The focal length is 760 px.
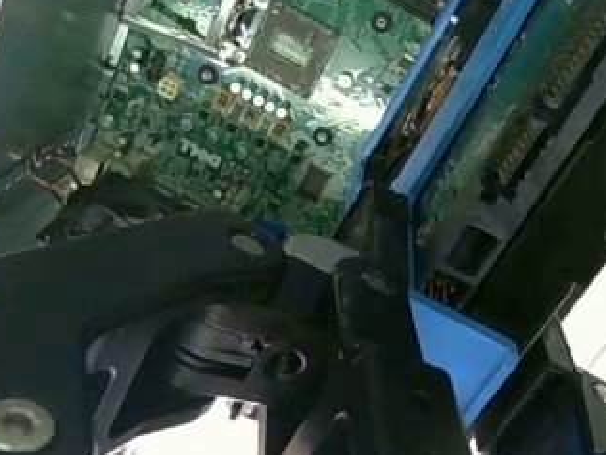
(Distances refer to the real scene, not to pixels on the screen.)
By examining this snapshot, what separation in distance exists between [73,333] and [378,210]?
7.7 cm

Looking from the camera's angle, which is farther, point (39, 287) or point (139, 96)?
point (139, 96)

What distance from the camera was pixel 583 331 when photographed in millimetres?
510

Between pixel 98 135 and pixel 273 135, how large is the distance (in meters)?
0.110

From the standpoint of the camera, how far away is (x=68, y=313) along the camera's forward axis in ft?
0.286

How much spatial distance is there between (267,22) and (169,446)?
34.2 cm

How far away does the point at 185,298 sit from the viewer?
0.330 feet

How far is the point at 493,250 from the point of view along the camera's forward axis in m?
0.129

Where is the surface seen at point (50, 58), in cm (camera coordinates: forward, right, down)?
(40.0, -12.2, -8.1)

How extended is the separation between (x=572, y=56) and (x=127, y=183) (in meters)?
0.354

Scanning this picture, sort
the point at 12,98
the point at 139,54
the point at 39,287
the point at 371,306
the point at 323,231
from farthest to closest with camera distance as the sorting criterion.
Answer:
the point at 323,231 → the point at 139,54 → the point at 12,98 → the point at 371,306 → the point at 39,287

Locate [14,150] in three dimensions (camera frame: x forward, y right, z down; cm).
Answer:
(41.0, -14.4, -3.7)

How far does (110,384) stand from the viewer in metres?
0.099

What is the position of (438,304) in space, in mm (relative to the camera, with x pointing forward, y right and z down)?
(123, 22, 13)

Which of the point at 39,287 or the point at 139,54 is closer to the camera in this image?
the point at 39,287

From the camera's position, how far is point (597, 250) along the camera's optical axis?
124 mm

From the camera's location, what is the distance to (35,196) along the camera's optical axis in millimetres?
440

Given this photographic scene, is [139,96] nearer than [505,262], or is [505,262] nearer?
[505,262]

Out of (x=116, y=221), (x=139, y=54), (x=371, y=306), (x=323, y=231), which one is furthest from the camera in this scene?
(x=323, y=231)

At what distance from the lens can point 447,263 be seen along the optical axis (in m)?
0.132

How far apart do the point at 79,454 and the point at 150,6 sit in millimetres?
417

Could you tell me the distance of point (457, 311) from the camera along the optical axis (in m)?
0.133

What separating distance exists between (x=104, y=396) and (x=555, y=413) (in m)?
0.072
